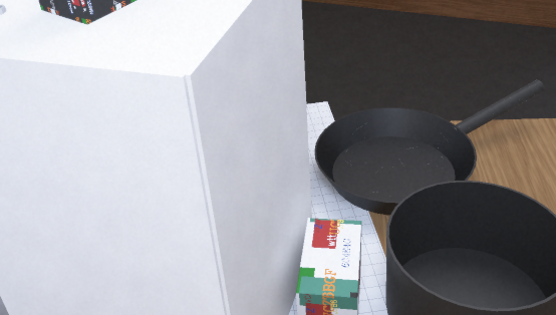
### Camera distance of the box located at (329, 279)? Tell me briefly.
Looks like 725 millimeters.

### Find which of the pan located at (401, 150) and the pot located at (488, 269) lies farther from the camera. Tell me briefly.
The pan, by depth.

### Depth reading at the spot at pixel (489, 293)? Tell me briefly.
The spot at pixel (489, 293) sits about 784 millimeters away.

